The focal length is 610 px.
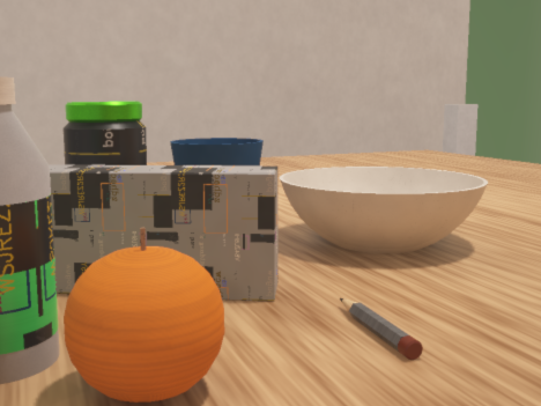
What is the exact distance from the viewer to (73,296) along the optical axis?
0.26 meters

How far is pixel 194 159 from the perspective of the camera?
0.55 metres

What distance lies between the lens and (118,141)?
1.466ft

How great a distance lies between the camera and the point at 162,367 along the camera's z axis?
247 millimetres

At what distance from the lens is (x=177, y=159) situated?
564 mm

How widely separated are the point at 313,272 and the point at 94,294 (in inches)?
9.94

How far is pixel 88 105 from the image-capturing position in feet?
1.44

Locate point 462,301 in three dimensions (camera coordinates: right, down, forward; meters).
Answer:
(0.127, 0.065, 0.416)

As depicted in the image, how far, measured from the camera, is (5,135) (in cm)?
28.0

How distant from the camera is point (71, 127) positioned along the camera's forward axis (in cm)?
44.8

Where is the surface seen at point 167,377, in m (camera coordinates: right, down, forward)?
(-0.043, 0.072, 0.250)

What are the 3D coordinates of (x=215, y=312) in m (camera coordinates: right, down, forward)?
(-0.024, 0.048, 0.266)

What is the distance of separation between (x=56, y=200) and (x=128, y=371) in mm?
198

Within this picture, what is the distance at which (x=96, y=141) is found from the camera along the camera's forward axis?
1.449 ft
